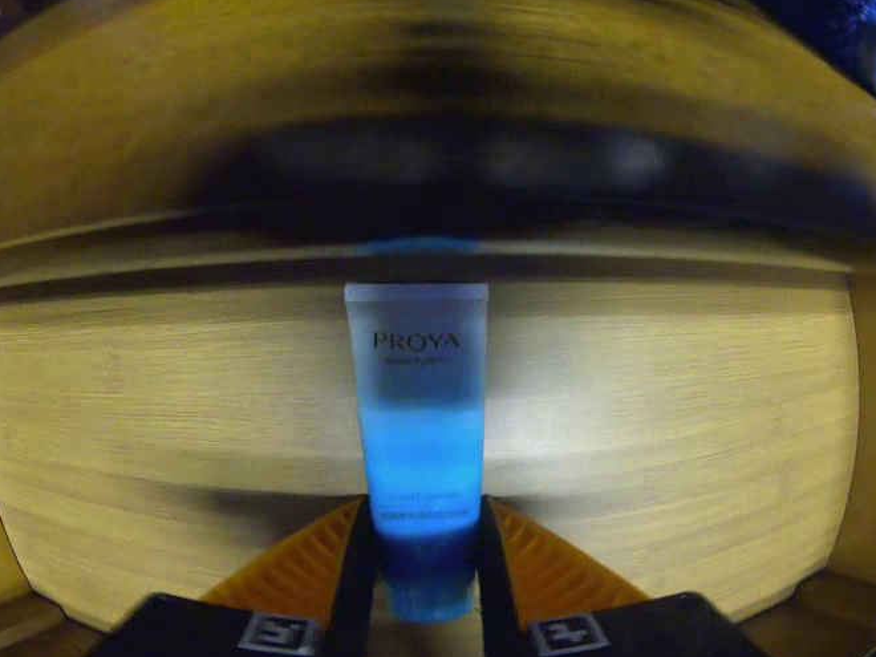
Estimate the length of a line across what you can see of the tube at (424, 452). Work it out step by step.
Physical size ≈ 3.2 cm
Edges: (364, 452), (483, 452)
Size in the image = 483 − 364 = 119 px
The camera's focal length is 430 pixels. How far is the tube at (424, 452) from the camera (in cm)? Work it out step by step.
Distance from the camera = focal length × physical size ÷ size in the image = 430 × 3.2 ÷ 119 = 11.6 cm
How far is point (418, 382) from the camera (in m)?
0.10
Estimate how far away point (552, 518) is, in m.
0.15
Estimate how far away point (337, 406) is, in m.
0.15
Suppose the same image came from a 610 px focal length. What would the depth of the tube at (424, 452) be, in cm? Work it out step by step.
Distance from the camera = focal length × physical size ÷ size in the image = 610 × 3.2 ÷ 119 = 16.4 cm
